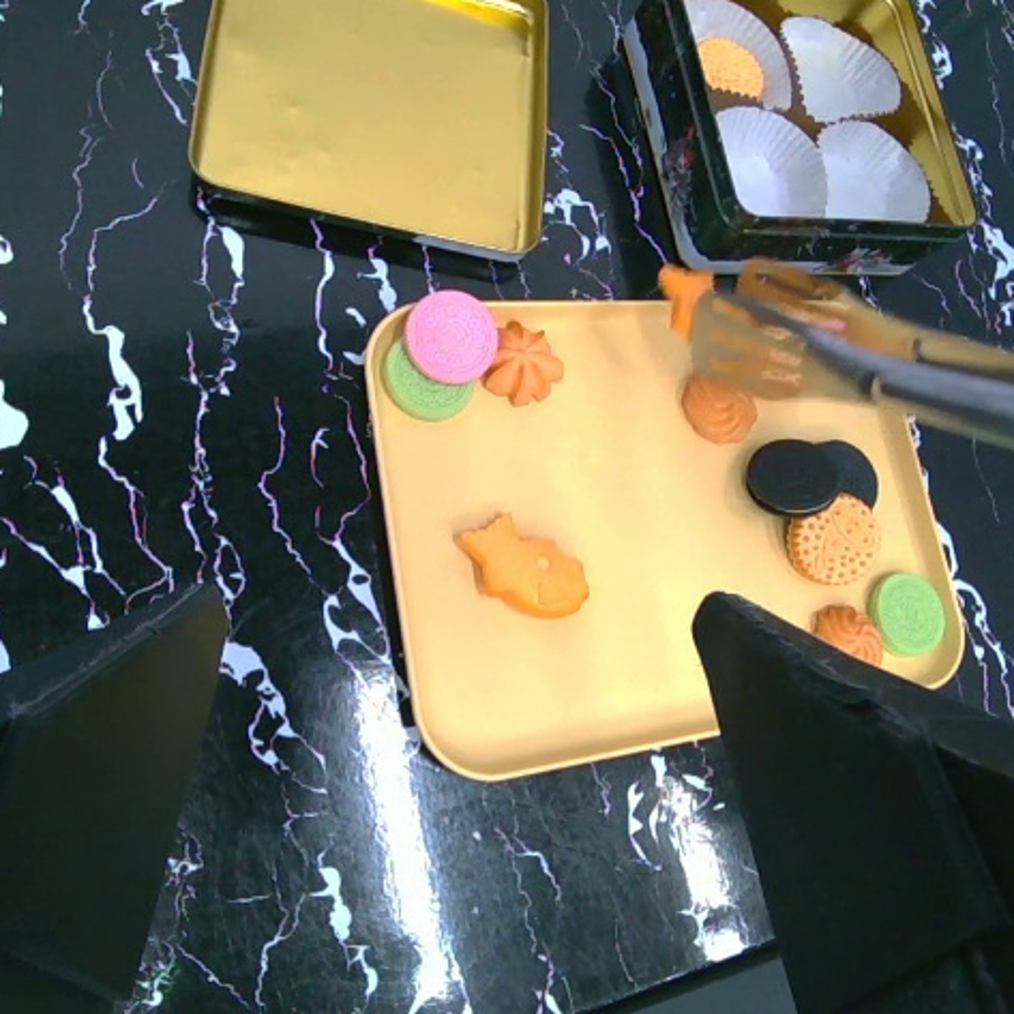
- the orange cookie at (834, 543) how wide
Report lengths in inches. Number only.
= 1.9
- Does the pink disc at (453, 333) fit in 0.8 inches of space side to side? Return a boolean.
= False
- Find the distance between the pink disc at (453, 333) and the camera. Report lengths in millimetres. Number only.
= 390
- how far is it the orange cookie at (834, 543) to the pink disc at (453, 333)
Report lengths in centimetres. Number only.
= 22.2
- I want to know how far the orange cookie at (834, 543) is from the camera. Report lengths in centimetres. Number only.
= 42.8
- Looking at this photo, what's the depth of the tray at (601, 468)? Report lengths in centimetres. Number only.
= 41.7
